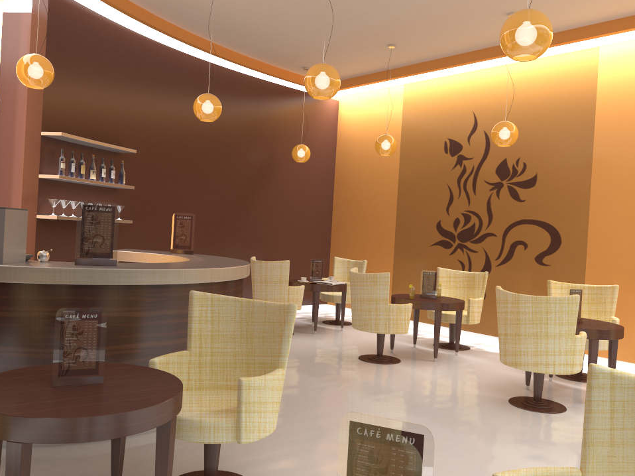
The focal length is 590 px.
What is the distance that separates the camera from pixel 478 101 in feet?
27.8

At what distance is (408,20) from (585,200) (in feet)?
10.2

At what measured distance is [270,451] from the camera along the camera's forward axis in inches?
146

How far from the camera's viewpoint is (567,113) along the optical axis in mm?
7490

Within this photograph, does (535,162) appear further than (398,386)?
Yes

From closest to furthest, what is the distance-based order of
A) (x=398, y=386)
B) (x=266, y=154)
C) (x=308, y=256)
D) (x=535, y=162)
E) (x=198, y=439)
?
(x=198, y=439) < (x=398, y=386) < (x=535, y=162) < (x=266, y=154) < (x=308, y=256)

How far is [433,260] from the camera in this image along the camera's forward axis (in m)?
8.97

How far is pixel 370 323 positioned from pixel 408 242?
3.23m

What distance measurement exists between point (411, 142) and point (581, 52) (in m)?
2.80

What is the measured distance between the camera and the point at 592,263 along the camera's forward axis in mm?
7181

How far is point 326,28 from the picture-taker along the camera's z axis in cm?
749

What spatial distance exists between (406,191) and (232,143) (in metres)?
2.85

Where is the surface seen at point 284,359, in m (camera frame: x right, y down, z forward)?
(-0.17, 0.64, 3.09)

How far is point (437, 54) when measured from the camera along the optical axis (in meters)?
8.30

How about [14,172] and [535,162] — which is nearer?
[14,172]

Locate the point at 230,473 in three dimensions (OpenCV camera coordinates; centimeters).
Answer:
(-49, 133, 332)

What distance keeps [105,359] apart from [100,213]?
3.08 ft

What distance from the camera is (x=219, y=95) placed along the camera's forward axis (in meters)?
8.81

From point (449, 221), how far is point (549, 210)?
155cm

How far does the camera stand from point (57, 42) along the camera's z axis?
6.27 m

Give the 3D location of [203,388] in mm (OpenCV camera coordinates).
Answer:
(-656, 870, 3391)

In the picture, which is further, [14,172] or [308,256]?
[308,256]

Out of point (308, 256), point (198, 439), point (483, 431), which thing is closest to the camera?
point (198, 439)
